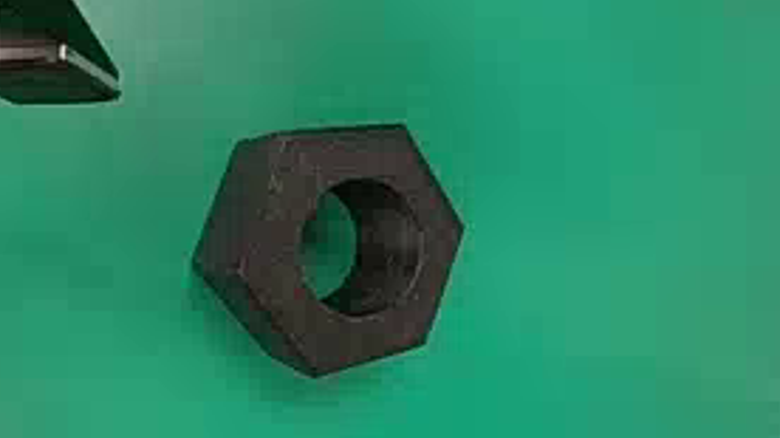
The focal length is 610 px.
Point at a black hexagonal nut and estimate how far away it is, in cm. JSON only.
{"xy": [332, 334], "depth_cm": 21.6}
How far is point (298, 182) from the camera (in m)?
0.20
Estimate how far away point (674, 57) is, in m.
0.39
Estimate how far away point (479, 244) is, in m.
0.32
